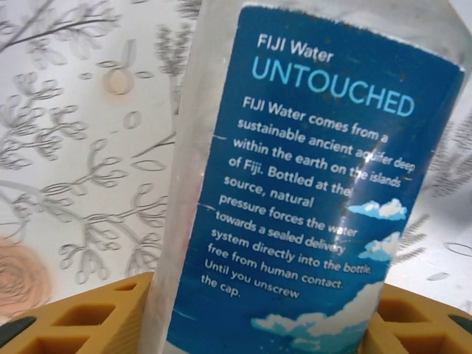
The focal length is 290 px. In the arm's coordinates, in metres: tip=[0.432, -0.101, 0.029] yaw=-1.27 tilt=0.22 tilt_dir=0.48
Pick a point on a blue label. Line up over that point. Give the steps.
Blue label: at (335, 108)
Spot straight below the gripper: (240, 254)
Offset right in the picture ≈ 0.019 m
Offset up in the picture ≈ 0.055 m
Picture right, in the arm's axes = (cos(yaw), sin(yaw)) = (cos(-1.27), sin(-1.27)) = (0.296, -0.955)
Picture up, in the arm's axes = (-sin(yaw), cos(yaw)) = (0.955, 0.296)
Move = offset right * picture right + offset up * picture up = 0.019 * (0.296, -0.955) + 0.055 * (0.955, 0.296) = (0.058, -0.002) m
Goal = tip + move = (0.432, -0.101) + (0.058, -0.002) = (0.490, -0.103) m
Length of the move = sqrt(0.058^2 + (-0.002)^2) = 0.058 m
Lined up already (within 0.02 m)? 0.058 >= 0.02, so no
